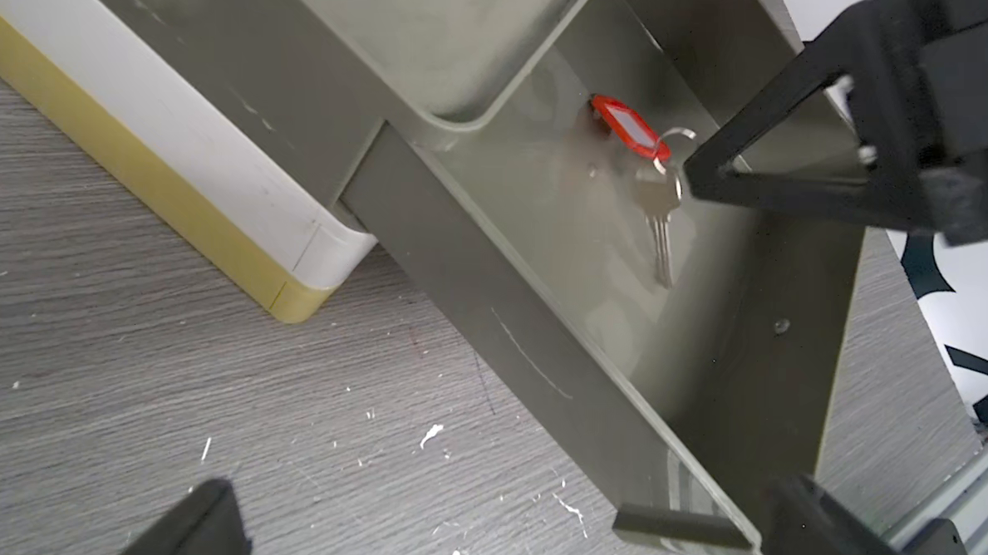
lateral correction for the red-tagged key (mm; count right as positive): 60
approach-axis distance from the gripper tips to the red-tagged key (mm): 167
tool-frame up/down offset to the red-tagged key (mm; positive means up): 3
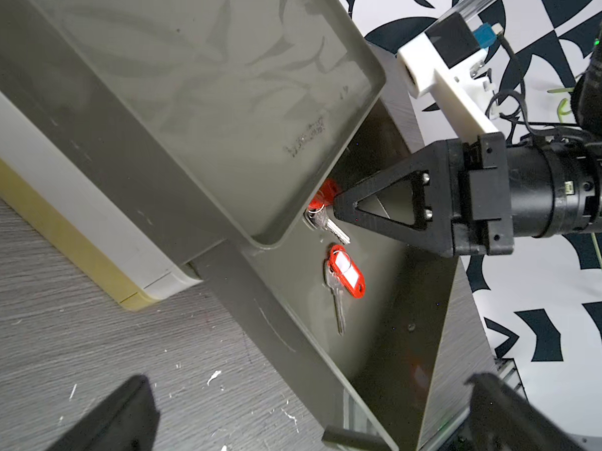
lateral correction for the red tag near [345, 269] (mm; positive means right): 31
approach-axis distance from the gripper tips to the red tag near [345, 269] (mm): 153
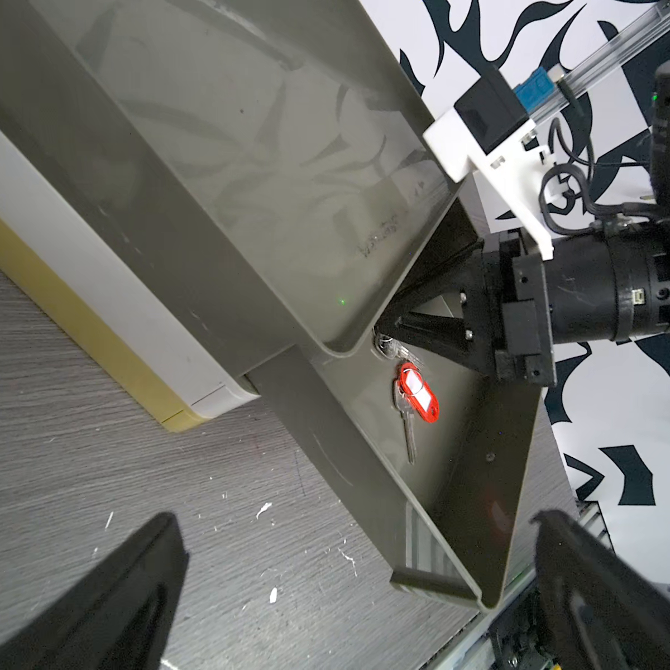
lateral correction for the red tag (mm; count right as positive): 44
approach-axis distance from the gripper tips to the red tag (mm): 152
